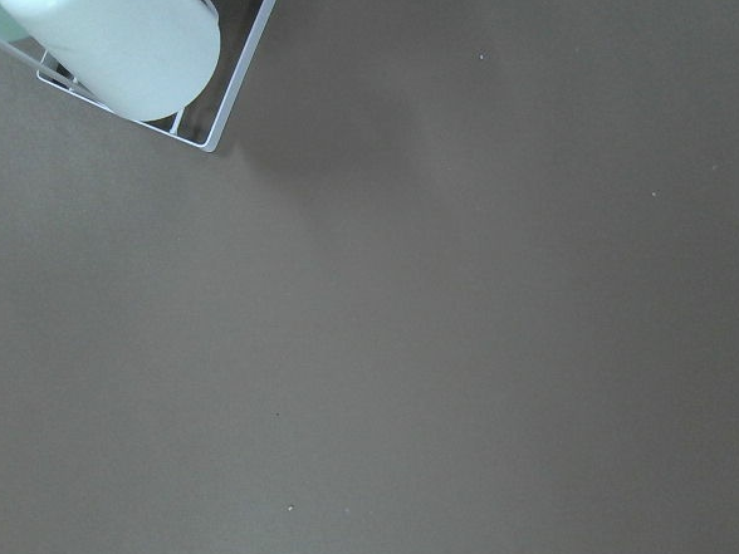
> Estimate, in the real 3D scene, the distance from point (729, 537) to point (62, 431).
17.2 inches.
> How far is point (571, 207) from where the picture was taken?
14.4 inches.
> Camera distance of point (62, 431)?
15.8 inches.
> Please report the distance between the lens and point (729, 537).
13.9 inches.
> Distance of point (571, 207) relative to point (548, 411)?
5.1 inches.
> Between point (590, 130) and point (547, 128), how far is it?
1.0 inches.
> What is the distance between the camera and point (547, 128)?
14.5 inches.
